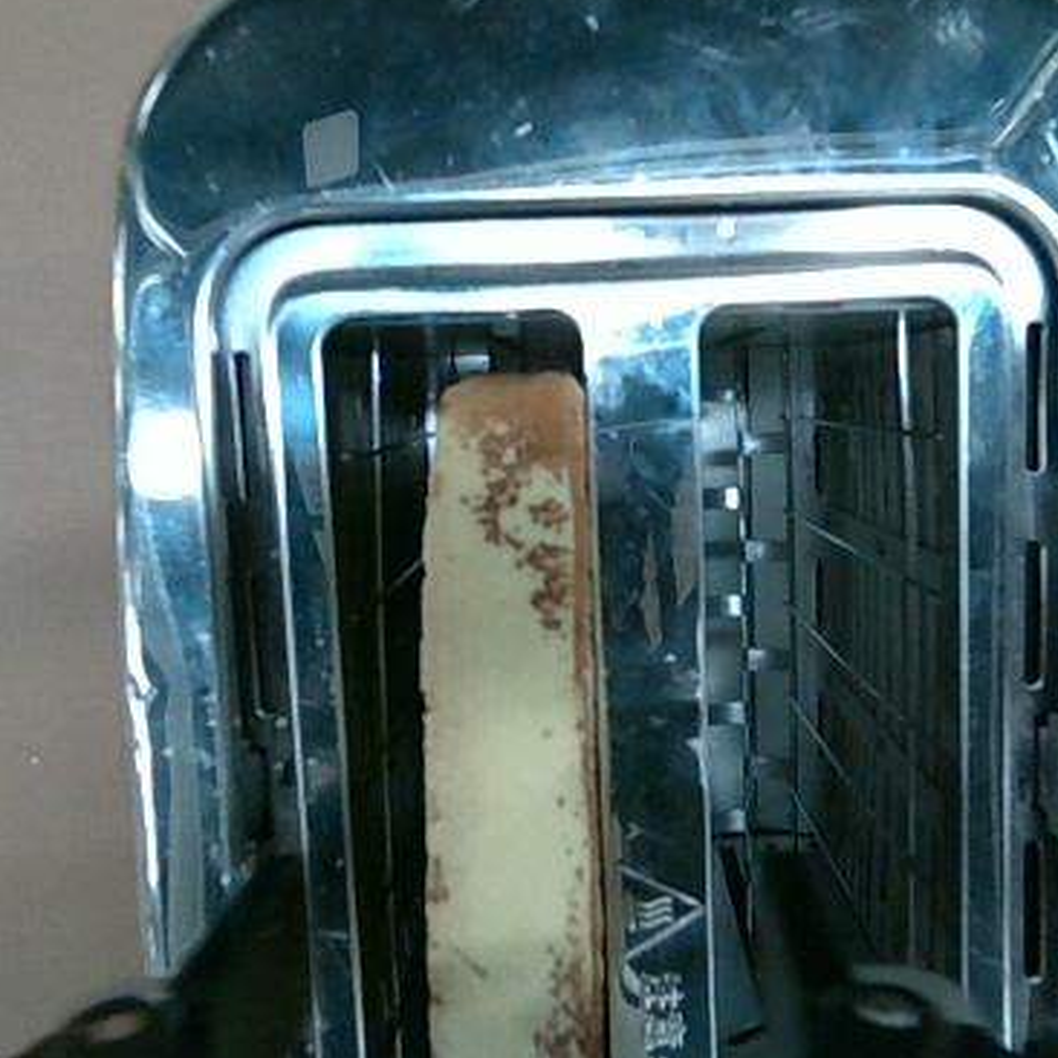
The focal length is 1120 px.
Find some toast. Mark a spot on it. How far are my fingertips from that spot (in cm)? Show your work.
Where the fingertips would meet: pixel (531, 900), depth ≈ 16.4 cm
Toast: pixel (510, 724), depth ≈ 12.5 cm
Ahead = object depth - fingertip depth = 12.5 - 16.4 = -3.9 cm
Right of the fingertips ≈ 0.0 cm
Down from the fingertips ≈ -3.4 cm
Distance = √(ahead² + right² + down²) = √((-3.9)² + 0.0² + (-3.4)²) = 5.2 cm
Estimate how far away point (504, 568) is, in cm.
12.7
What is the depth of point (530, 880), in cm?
12.4
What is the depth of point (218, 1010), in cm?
12.3
